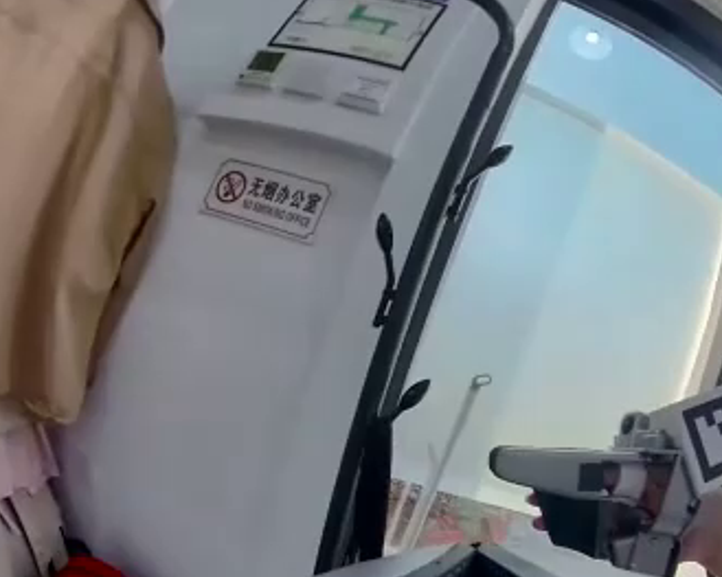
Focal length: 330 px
Question: How far does the camera sit from the point at 696,334?
Answer: roughly 71.0 centimetres

Question: Camera distance of the rack at 413,270?
Answer: roughly 35.1 centimetres

Question: Depth to the point at 470,242, please.
Answer: roughly 89.7 centimetres

Question: For the point at 637,176 and the point at 301,242, whose distance to the camera is larger?
Answer: the point at 637,176

Question: In this picture, how far from the camera is the point at 378,345?
Answer: roughly 34.7 centimetres

Question: distance the point at 334,249 and the rack at 413,270
Answer: roughly 29.9 centimetres

Question: For this image, is the point at 334,249 less than 50 centimetres away from the camera? Answer yes or no.
Answer: no

